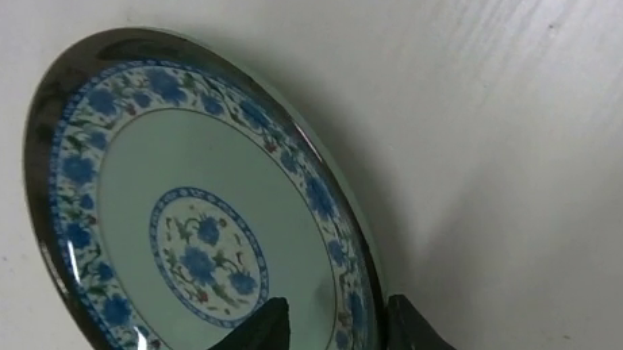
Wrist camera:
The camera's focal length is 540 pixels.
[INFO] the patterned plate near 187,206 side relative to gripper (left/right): Left.
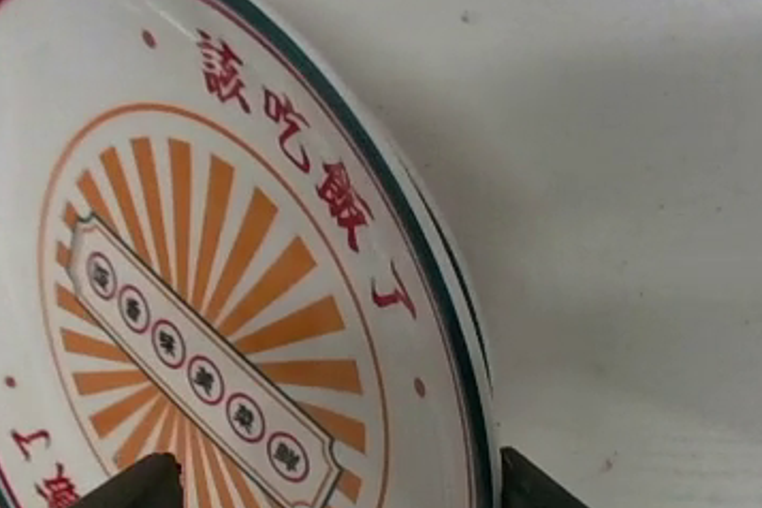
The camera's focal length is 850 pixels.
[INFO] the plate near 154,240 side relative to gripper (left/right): Left.
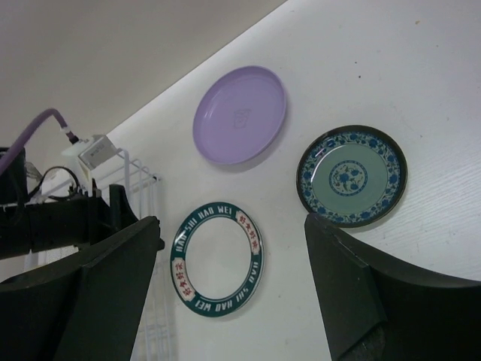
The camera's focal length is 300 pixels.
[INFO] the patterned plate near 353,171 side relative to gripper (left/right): Right.
